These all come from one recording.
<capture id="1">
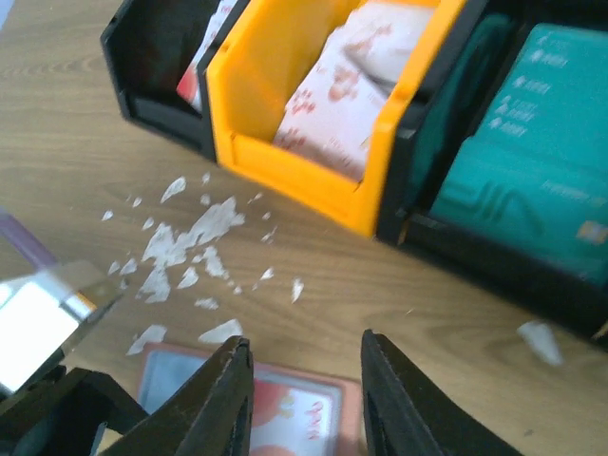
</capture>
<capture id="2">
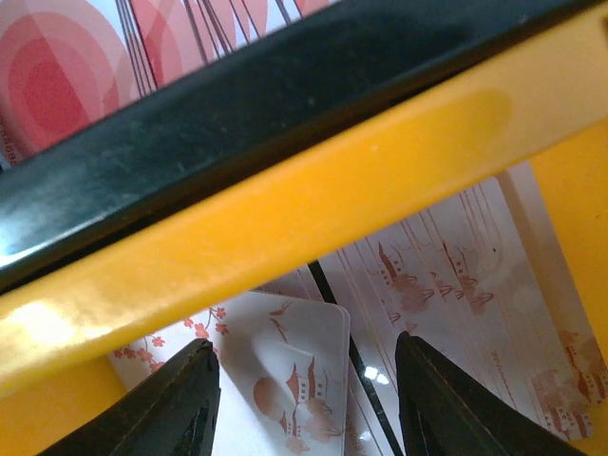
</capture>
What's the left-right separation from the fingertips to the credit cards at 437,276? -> right 3.5 cm
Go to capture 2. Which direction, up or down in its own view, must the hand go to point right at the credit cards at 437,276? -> up
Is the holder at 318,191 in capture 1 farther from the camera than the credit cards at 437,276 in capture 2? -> yes
